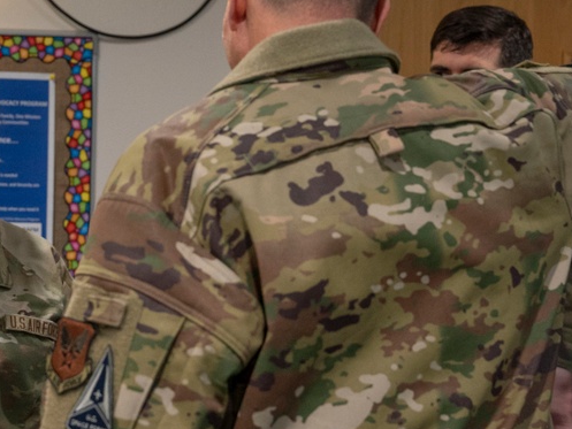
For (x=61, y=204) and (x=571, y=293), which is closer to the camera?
(x=571, y=293)

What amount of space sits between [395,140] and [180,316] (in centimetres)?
28

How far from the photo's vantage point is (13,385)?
1974 mm

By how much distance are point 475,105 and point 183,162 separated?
325 millimetres

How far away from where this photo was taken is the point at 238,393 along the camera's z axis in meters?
1.15

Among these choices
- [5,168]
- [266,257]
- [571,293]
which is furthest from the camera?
[5,168]

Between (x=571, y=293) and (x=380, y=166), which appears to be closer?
(x=380, y=166)

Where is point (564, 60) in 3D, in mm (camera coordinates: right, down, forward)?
(800, -446, 3369)

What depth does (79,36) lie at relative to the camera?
299 cm

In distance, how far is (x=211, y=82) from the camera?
311 centimetres

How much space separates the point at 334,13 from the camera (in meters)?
1.24

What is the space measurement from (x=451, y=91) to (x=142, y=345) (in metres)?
0.43

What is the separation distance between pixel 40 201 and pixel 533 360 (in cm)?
198

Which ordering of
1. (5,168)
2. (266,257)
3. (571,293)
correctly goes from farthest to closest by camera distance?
1. (5,168)
2. (571,293)
3. (266,257)

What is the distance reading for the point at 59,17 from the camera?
2.99 meters

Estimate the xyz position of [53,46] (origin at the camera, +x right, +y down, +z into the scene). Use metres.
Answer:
(-0.62, -0.45, 2.97)

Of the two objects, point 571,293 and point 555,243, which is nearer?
point 555,243

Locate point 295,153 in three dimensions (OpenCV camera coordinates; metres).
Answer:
(0.01, -0.06, 1.13)

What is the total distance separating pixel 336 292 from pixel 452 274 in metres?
0.13

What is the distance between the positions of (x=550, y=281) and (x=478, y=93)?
219 mm

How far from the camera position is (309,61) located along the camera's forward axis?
47.1 inches

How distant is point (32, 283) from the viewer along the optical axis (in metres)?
2.07

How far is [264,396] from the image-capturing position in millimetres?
1111
